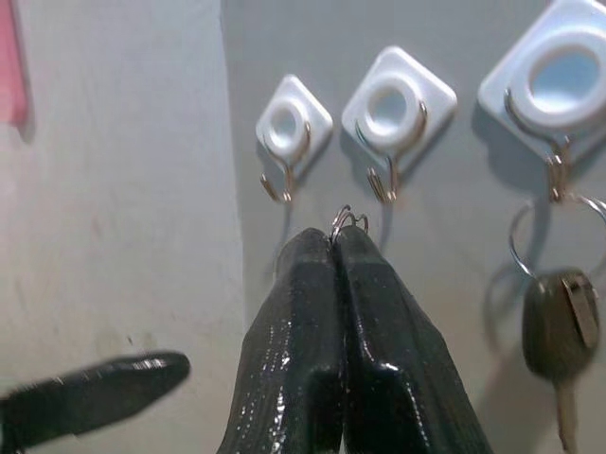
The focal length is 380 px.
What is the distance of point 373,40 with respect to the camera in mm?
167

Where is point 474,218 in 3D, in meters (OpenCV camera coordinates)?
(0.068, -0.002, 0.150)

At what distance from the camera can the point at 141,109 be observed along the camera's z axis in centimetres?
31.6

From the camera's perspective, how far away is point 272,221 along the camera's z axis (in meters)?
0.232

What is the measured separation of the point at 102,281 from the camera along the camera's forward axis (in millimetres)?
443

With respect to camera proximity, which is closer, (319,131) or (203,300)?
(319,131)

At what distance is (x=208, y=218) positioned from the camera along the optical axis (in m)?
0.281

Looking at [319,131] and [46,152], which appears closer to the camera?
[319,131]

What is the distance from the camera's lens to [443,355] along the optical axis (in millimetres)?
62

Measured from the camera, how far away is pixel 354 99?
173mm

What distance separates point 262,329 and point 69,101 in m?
0.428

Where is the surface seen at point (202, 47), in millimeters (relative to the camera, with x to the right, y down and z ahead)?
(-65, -113, 247)

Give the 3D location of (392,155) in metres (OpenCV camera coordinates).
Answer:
(0.040, -0.030, 0.170)

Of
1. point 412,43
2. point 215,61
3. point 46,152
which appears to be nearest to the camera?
point 412,43

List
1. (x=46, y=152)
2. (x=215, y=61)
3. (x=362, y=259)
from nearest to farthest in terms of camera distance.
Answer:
(x=362, y=259), (x=215, y=61), (x=46, y=152)

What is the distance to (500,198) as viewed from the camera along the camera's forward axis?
0.468 ft

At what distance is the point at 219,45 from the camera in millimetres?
238

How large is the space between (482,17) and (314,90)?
8.1 cm

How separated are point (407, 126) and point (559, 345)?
0.310ft

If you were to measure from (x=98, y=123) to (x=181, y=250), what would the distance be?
0.540 ft

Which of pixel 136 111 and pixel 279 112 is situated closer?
pixel 279 112

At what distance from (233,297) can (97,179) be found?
9.12 inches

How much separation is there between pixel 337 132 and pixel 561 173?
9.7cm
